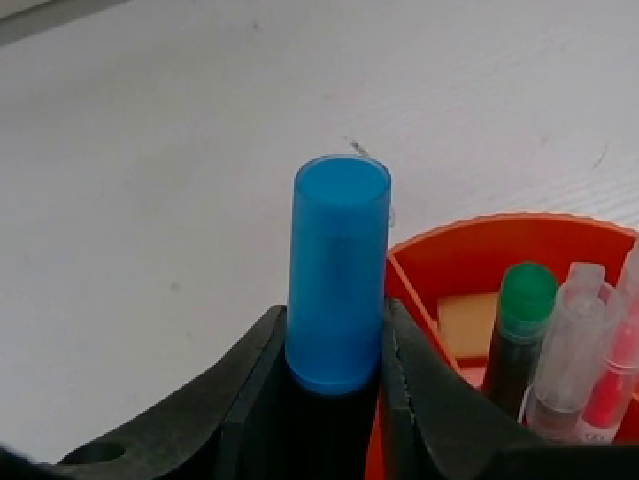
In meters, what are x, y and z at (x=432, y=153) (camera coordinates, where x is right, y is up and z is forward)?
(0.048, 0.037, 0.296)

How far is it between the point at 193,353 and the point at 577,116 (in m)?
0.188

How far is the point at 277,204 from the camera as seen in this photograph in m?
0.299

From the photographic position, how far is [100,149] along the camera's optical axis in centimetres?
32.0

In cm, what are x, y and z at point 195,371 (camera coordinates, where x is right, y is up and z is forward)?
(-4.9, -5.2, 28.3)

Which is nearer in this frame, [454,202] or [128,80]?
[454,202]

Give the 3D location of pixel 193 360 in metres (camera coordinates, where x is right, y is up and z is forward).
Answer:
(-0.050, -0.048, 0.284)

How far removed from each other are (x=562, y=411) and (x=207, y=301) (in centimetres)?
18.1

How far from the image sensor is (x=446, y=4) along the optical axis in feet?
1.041

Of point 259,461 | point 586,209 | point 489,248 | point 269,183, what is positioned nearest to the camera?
point 259,461

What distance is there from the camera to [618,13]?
303 millimetres

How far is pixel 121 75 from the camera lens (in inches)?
13.00

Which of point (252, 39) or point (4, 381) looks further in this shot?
point (252, 39)

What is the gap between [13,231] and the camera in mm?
314

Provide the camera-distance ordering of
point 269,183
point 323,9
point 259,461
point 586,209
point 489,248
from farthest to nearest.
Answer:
point 323,9 > point 269,183 > point 586,209 > point 489,248 > point 259,461

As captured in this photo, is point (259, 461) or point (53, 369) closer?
point (259, 461)

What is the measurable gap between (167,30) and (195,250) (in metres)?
0.111

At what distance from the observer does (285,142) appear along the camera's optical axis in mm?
307

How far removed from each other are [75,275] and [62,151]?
0.060m

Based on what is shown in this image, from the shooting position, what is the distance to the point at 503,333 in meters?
0.126

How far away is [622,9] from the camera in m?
0.304

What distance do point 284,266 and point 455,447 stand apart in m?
0.219
